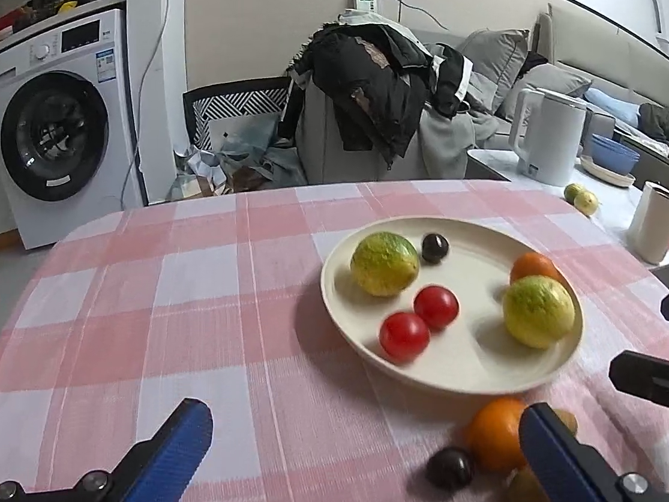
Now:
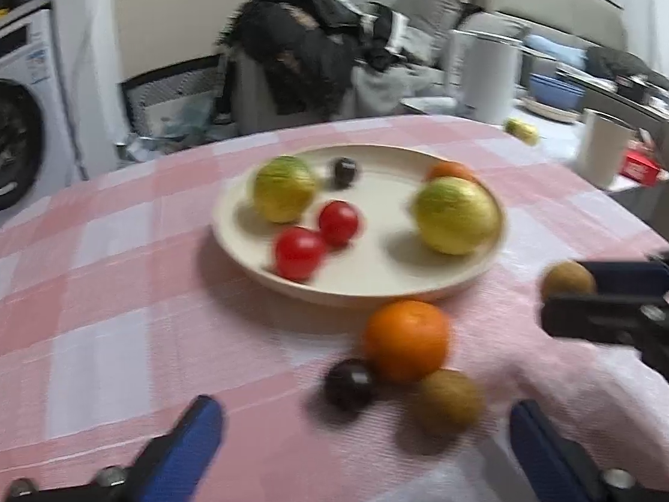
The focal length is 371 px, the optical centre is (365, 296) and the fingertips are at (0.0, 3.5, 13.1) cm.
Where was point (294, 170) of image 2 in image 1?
[399, 251]
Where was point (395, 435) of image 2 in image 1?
out of view
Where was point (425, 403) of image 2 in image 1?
[515, 490]
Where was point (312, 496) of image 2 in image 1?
out of view
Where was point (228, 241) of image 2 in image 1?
[333, 312]
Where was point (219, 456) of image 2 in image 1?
out of view
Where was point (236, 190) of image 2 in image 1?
[336, 256]
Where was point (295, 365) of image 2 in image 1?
[398, 443]
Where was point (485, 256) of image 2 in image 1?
[562, 352]
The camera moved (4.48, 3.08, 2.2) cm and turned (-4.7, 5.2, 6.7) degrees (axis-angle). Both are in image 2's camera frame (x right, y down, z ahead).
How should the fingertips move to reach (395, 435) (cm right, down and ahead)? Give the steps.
Same point in image 1: out of view, so can't triangulate
Depth ≈ 15.9 cm
Right of the camera ≈ 1.3 cm
Down from the camera ≈ 6.3 cm
From the fingertips = (right, down, depth) − fingertips = (1.3, 6.3, 15.9) − (0.0, 3.5, 13.1) = (1.3, 2.8, 2.8) cm
If I closed now, would that point be between the fingertips? no
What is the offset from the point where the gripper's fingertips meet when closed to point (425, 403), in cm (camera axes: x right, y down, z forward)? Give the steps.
Same point in image 1: (515, 490)
Lens distortion: too large to triangulate
Depth ≈ 15.4 cm
Right of the camera ≈ 2.6 cm
Down from the camera ≈ 4.6 cm
From the fingertips = (right, down, depth) − fingertips = (2.6, 4.6, 15.4) − (0.0, 3.5, 13.1) = (2.6, 1.1, 2.3) cm
If I closed now, would that point be between the fingertips? no
